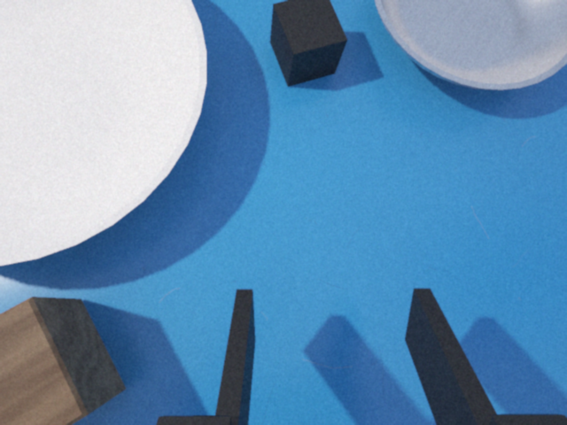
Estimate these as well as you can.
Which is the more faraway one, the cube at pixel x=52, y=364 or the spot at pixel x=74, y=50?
the spot at pixel x=74, y=50
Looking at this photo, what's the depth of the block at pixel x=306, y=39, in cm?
18.0 centimetres
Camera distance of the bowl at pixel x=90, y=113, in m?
0.187 metres
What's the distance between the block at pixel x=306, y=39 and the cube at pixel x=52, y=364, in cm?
16.1 centimetres
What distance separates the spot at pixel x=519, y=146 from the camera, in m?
0.208 metres
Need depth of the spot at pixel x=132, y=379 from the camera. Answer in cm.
16.6 centimetres
